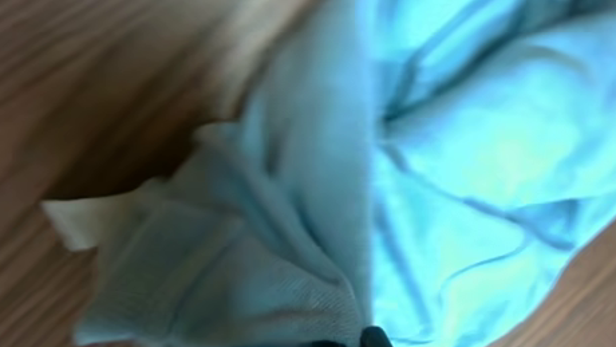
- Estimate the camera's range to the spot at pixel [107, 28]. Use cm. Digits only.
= 18.0
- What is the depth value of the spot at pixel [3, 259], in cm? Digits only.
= 19.7
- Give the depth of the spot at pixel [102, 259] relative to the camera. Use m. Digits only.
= 0.193
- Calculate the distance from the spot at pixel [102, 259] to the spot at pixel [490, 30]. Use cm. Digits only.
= 20.0
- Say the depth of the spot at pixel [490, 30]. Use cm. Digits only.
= 19.5
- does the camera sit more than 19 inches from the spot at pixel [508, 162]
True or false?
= False
